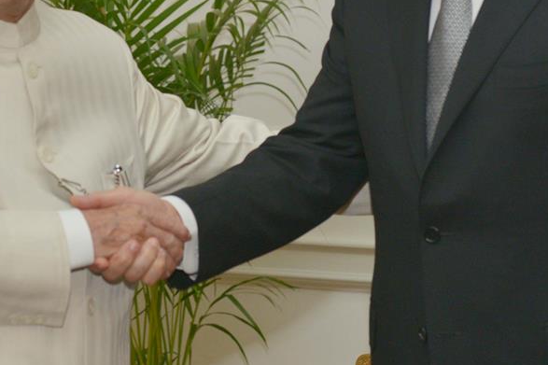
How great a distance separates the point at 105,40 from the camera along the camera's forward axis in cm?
260

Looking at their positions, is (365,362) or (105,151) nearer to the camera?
(105,151)

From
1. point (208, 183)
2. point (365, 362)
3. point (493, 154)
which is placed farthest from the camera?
point (365, 362)

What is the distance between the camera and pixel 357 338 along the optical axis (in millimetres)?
4646

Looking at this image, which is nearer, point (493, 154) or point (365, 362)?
point (493, 154)

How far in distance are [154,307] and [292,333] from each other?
92 cm

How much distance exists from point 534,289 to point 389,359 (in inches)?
11.5

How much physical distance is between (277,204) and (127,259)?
43 centimetres

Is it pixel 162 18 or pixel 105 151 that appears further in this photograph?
pixel 162 18

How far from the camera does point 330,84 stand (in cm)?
277

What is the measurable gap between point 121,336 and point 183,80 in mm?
1525

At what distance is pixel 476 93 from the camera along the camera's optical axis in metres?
2.27

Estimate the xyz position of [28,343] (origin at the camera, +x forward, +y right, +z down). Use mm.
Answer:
(2282, -372, 244)

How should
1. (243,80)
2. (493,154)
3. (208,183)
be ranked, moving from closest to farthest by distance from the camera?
(493,154) → (208,183) → (243,80)

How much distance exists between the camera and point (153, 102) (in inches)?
106

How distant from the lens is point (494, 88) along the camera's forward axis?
2.26 meters

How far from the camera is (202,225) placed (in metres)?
2.68

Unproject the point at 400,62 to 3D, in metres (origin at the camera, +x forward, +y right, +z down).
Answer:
(2.42, 0.20, -0.19)

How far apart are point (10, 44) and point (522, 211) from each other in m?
0.85

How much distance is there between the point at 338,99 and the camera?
9.03 feet

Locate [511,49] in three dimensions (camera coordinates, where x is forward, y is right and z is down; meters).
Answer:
(2.26, 0.36, -0.20)

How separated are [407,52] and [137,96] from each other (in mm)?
519

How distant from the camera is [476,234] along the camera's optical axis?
228 centimetres
